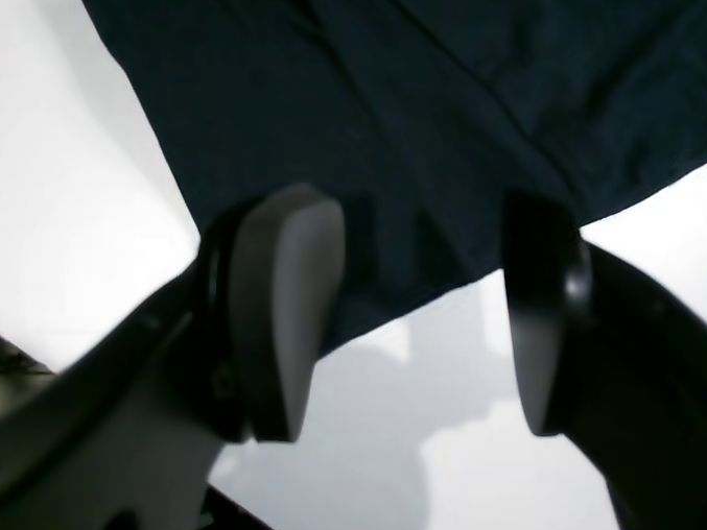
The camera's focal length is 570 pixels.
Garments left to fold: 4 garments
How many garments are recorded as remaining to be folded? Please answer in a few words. 4 garments
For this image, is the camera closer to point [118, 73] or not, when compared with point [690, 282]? yes
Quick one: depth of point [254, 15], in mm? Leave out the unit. 233
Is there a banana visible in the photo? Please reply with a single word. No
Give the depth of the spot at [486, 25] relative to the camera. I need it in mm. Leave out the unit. 250
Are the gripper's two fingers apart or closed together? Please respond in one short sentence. The two fingers are apart.
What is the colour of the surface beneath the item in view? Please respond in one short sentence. The surface is white.
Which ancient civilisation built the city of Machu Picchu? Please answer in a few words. The Inca civilisation
